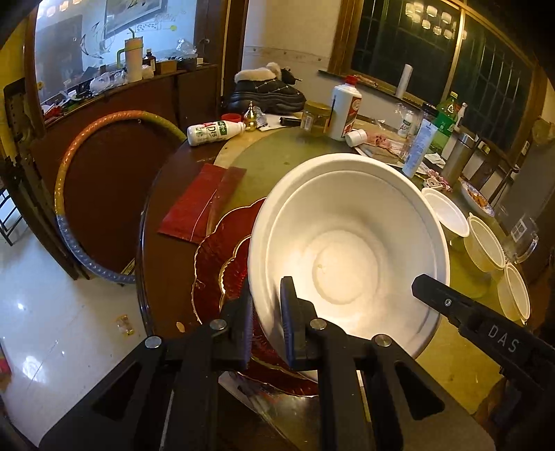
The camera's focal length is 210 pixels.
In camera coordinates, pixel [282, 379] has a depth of 12.0 centimeters.
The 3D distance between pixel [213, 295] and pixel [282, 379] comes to 8.8 centimeters.
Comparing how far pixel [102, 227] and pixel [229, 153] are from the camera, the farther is pixel [102, 227].
